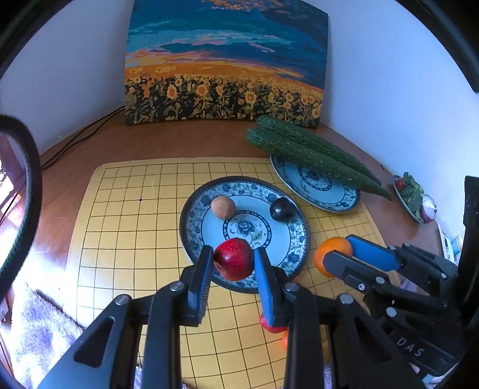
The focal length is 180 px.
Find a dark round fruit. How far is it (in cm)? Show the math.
Pixel: (281, 209)
Edges: (273, 201), (290, 218)
Size in the image = √((290 − 273)² + (218 − 201)²) = 24 px
Actual size ≈ 2.9 cm
Depth = focal length × actual size / size in the image = 180 × 2.9 / 24 = 21.8 cm
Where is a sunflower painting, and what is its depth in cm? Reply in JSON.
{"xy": [248, 59], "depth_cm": 30.8}
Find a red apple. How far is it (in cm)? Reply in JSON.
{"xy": [233, 259], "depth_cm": 11.6}
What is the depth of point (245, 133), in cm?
35.5
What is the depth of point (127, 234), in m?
0.179
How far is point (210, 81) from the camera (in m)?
0.320
